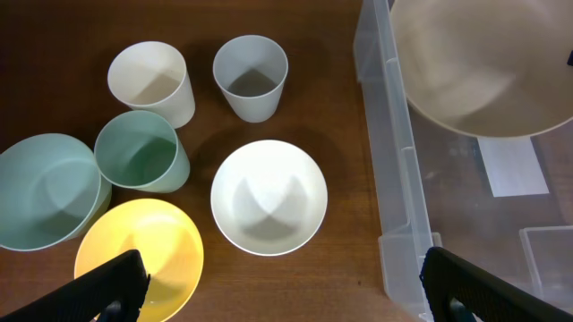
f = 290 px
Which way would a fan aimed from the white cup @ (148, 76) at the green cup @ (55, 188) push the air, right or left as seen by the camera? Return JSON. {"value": "left"}
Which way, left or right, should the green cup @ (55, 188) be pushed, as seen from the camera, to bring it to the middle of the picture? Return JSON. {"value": "right"}
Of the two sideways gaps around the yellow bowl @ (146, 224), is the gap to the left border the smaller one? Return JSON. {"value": "yes"}
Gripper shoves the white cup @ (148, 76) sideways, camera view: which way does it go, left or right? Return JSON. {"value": "left"}
